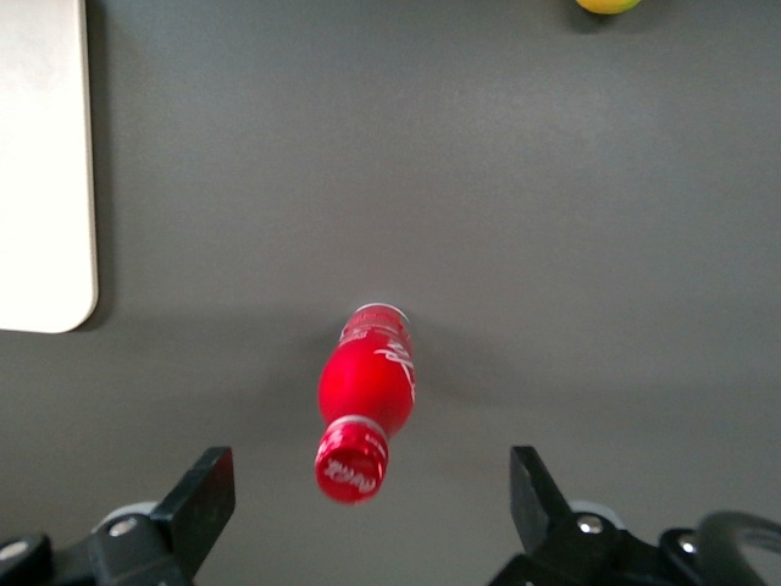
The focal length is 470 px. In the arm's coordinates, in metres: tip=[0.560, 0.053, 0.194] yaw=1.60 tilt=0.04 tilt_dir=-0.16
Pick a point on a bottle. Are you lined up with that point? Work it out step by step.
Bottle: at (367, 381)
Spot straight below the gripper: (371, 423)
Gap right in the picture ≈ -0.004 m
Gap up in the picture ≈ 0.004 m
Picture right, in the arm's axes = (cos(yaw), sin(yaw)) = (cos(1.60), sin(1.60)) = (-0.029, 1.000)
Picture up, in the arm's axes = (-sin(yaw), cos(yaw)) = (-1.000, -0.029)
Move = gap right × picture right + gap up × picture up = -0.004 × (-0.029, 1.000) + 0.004 × (-1.000, -0.029) = (-0.004, -0.004) m
Goal = tip + move = (0.560, 0.053) + (-0.004, -0.004) = (0.556, 0.049) m
Length of the move = √((-0.004)² + (-0.004)²) = 0.006 m
Lined up (within 0.02 m)? 0.006 < 0.02, so yes
